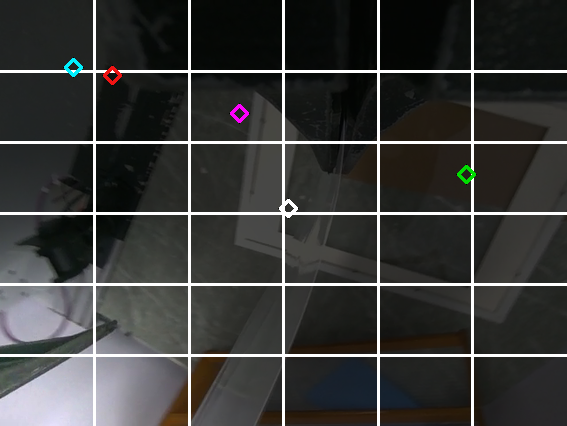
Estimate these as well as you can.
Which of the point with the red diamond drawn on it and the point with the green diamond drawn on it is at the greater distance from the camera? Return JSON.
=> {"answer": "point with the red diamond drawn on it"}
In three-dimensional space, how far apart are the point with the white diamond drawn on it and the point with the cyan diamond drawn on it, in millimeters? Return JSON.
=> {"answer_mm": 380}
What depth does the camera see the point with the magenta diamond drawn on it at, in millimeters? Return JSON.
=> {"answer_mm": 553}
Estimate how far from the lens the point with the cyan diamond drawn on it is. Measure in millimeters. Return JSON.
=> {"answer_mm": 594}
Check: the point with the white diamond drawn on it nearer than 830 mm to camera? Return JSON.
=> {"answer": true}
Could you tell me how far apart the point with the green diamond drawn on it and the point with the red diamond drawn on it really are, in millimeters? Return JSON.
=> {"answer_mm": 524}
